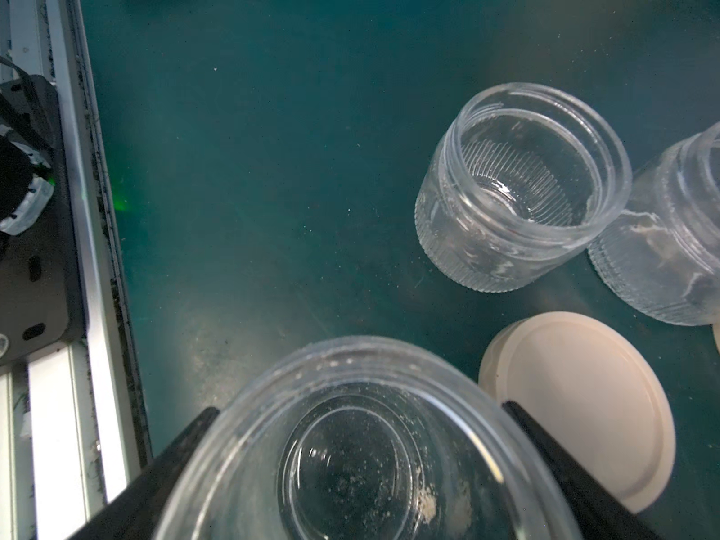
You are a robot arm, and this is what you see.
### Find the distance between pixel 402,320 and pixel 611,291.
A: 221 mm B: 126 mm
B: 126 mm

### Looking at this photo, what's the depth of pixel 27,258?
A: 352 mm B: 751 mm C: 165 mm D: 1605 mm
C: 165 mm

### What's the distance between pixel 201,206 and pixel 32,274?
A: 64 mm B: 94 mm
B: 94 mm

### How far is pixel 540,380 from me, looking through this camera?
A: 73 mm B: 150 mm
B: 150 mm

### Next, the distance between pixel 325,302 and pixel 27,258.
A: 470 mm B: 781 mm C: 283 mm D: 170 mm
D: 170 mm

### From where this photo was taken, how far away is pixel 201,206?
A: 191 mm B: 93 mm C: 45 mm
A: 191 mm

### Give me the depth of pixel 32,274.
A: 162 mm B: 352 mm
A: 162 mm

